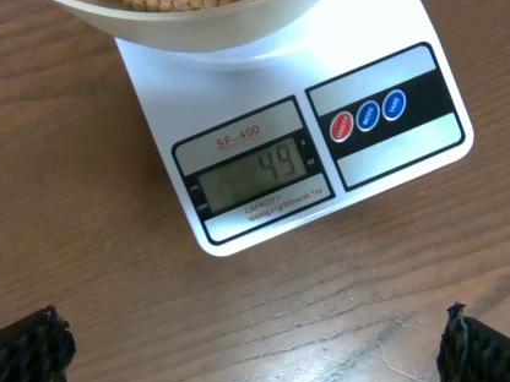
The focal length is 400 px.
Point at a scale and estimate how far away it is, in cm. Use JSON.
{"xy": [302, 119], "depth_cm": 19.8}
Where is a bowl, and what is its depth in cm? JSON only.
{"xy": [215, 28], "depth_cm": 12.9}
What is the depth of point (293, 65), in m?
0.198
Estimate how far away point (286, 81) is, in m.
0.198
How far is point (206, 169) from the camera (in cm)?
19.9
